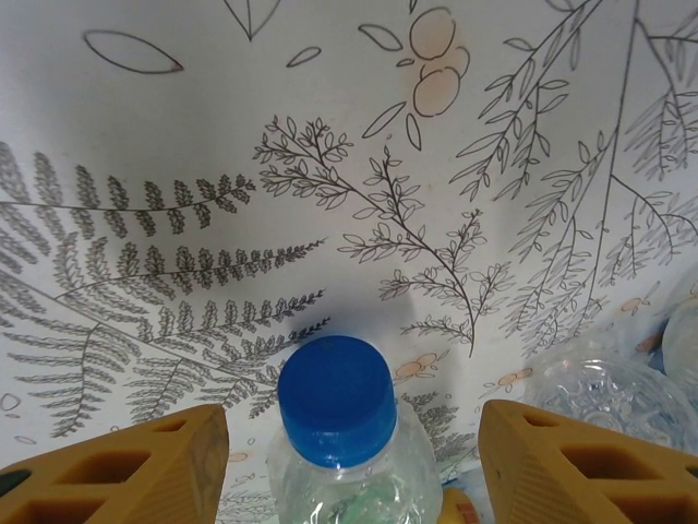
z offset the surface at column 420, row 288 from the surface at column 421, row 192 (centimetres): 2.7
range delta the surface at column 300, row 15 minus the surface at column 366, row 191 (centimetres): -2.8
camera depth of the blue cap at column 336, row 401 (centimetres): 10.6
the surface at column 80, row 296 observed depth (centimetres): 9.0
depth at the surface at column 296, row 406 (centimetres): 10.6
